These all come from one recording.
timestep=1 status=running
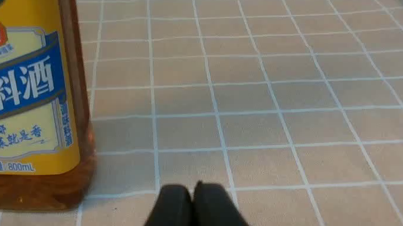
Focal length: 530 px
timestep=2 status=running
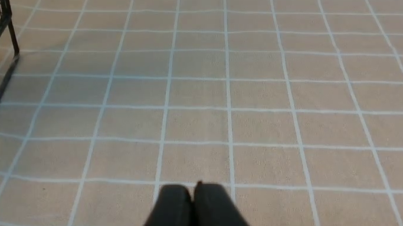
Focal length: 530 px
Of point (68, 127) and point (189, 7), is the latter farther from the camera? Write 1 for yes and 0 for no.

1

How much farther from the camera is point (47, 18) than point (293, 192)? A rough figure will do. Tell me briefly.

The gap is 190 mm.

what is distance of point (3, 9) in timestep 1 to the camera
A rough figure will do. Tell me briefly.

238 mm or so.

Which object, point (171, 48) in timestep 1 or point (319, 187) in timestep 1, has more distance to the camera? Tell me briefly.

Point (171, 48) in timestep 1 lies farther out.

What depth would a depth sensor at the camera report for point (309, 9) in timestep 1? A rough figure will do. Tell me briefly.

Roughly 558 mm.

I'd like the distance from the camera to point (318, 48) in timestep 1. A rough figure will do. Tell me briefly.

It's about 493 mm away.

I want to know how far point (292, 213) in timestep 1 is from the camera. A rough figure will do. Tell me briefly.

Approximately 331 mm.

